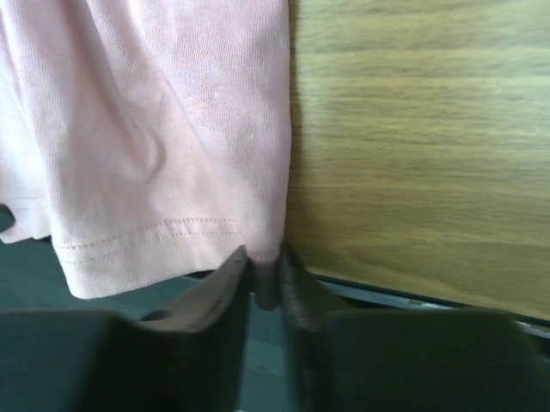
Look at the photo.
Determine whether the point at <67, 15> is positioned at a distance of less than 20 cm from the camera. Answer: yes
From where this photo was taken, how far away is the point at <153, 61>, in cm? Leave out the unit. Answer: 11.9
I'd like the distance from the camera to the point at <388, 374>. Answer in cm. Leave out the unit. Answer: 3.0
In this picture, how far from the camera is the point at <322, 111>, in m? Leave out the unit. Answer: 0.115
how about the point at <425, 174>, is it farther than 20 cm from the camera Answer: no
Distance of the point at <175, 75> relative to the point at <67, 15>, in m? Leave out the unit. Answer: 0.040
